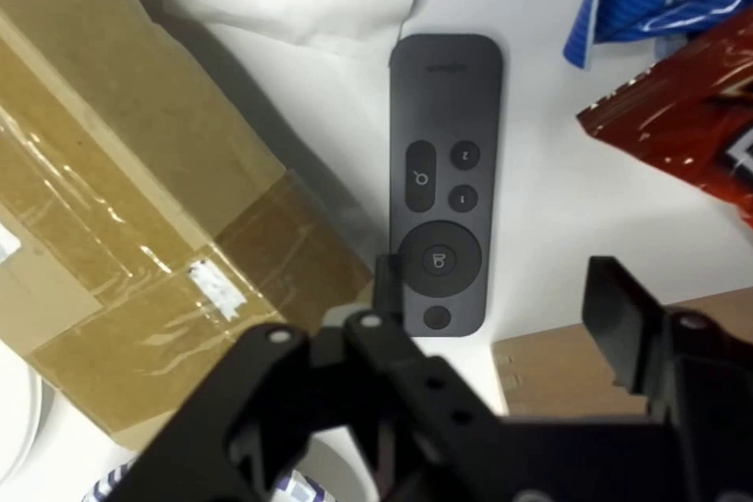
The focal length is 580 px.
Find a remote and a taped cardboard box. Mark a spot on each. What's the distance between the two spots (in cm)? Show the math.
Remote: pixel (446, 101), depth ≈ 24.0 cm
Taped cardboard box: pixel (141, 130), depth ≈ 17.8 cm
Difference across the image ≈ 10.3 cm
Depth difference = 24.0 - 17.8 = 6.2 cm
Distance = sqrt(difference across the image^2 + depth difference^2) = sqrt(10.3^2 + 6.2^2) = 12.0 cm
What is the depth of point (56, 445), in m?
0.314
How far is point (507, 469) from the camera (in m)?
0.074
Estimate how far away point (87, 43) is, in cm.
17.2
